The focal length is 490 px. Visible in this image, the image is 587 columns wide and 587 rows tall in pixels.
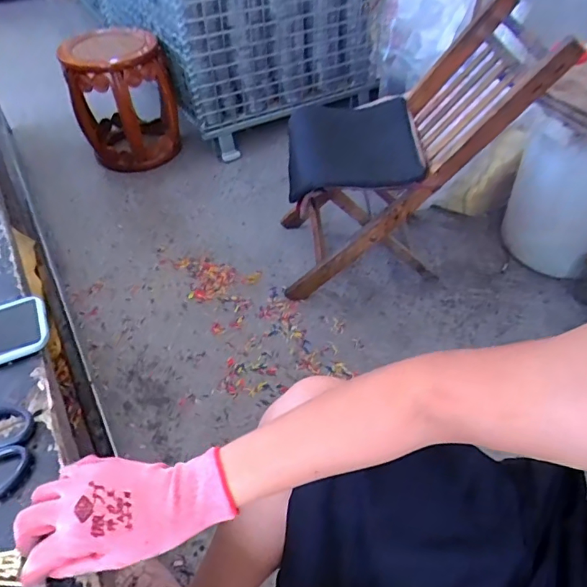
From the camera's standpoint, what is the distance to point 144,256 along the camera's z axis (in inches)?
56.36

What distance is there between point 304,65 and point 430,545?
157.5cm

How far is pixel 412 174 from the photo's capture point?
3.317 ft

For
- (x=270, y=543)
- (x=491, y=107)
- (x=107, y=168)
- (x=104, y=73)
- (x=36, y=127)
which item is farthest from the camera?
(x=36, y=127)

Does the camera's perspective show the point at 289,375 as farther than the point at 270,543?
Yes

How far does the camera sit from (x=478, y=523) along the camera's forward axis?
1.387ft

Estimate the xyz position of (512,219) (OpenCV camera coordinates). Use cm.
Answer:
(56.4, -18.9, 123.7)

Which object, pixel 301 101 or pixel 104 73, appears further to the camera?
pixel 301 101

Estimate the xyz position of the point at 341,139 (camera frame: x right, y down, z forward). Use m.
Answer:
(0.110, -0.350, 1.104)

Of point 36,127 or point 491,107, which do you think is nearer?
point 491,107

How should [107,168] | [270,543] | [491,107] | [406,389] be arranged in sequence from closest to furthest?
[406,389], [270,543], [491,107], [107,168]

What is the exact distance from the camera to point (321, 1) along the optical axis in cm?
147.4

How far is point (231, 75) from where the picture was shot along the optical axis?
61.62 inches

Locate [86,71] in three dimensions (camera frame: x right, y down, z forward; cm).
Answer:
(-60.9, -65.6, 145.0)

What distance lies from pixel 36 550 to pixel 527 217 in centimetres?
118.8

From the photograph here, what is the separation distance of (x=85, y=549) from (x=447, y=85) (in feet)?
3.879

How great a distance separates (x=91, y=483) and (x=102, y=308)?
0.991 metres

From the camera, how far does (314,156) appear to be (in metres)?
1.054

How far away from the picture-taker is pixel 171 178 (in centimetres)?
162.9

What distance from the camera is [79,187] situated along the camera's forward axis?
1617 mm

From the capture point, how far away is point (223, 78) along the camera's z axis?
1.564 meters

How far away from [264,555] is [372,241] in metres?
0.779

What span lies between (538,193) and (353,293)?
503 millimetres
